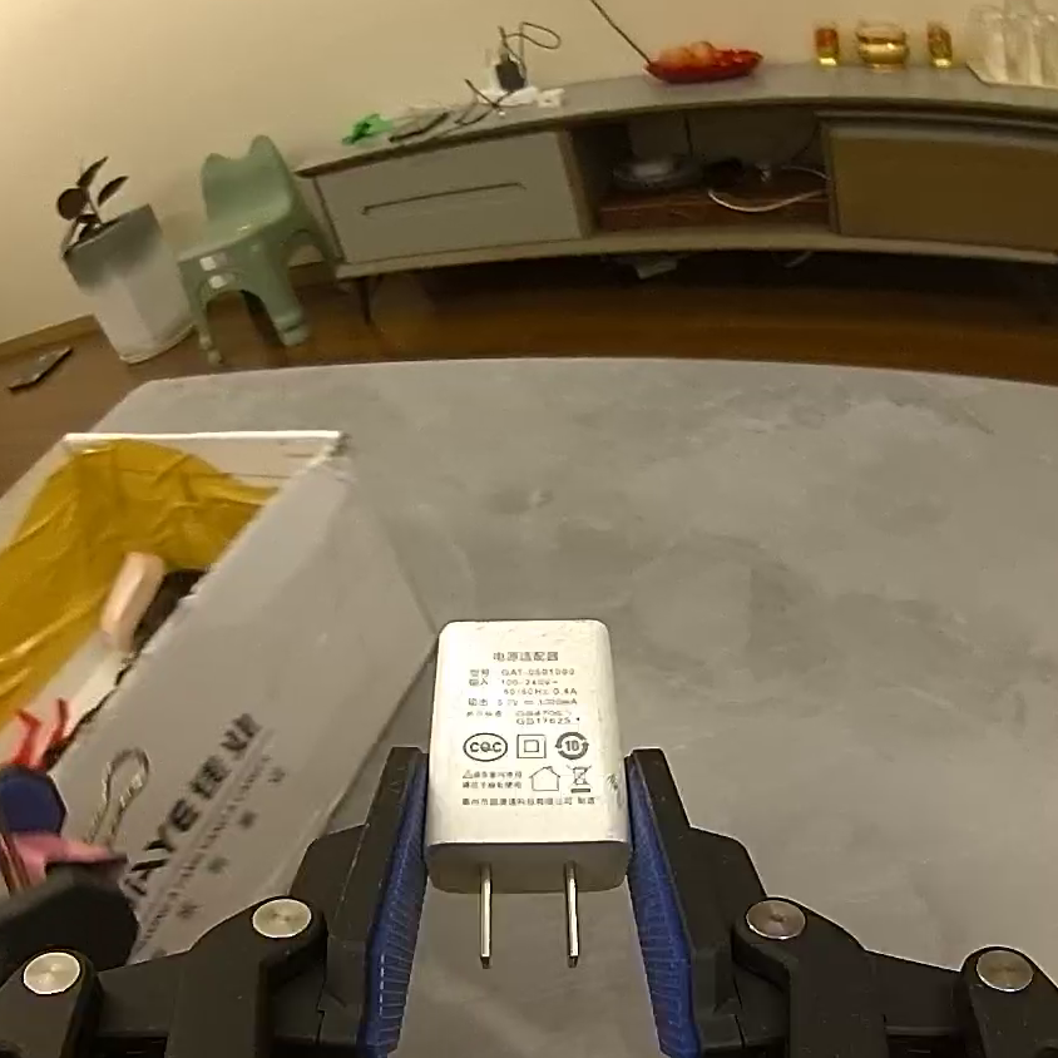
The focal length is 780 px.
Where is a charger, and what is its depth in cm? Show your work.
Pixel: (524, 812)
Edges: (429, 793), (624, 793)
Span in the image = 624 − 429 = 195 px
Actual span ≈ 2.9 cm
Distance from the camera = focal length × actual span ÷ span in the image = 780 × 2.9 ÷ 195 = 11.6 cm
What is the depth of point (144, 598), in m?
0.412
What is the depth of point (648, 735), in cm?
29.8
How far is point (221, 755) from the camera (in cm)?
24.3
